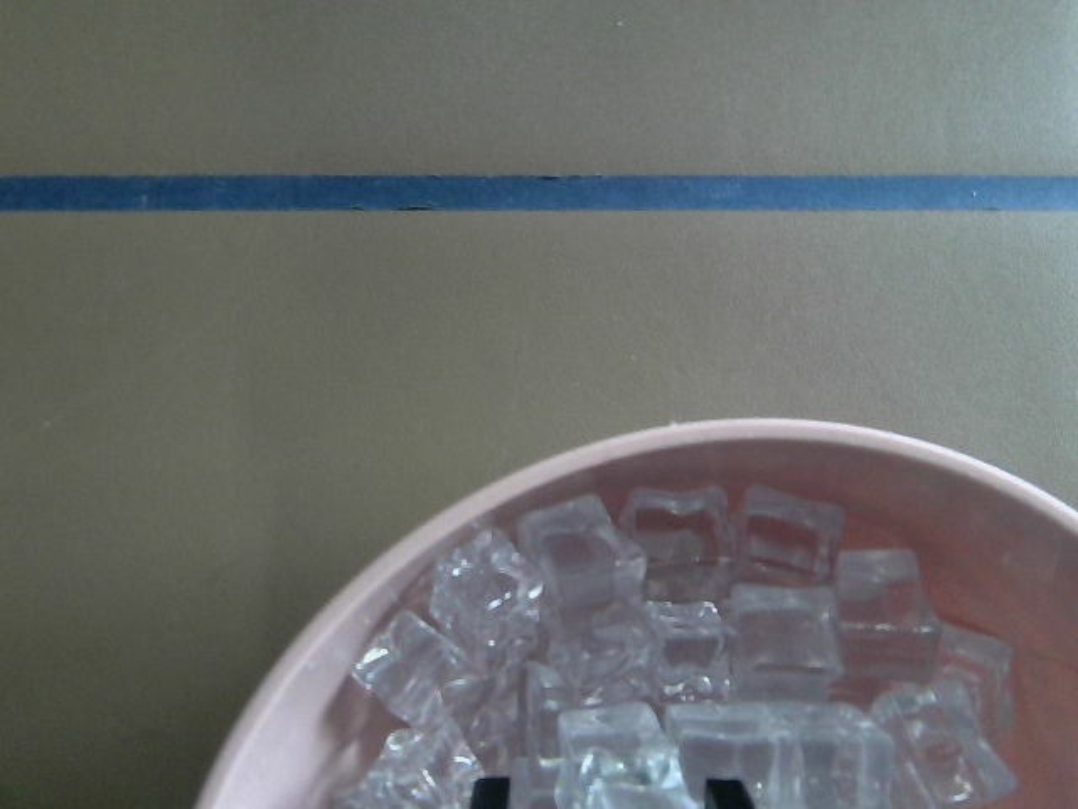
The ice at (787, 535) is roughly 0.9 in across.
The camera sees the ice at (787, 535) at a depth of 7.2 in.
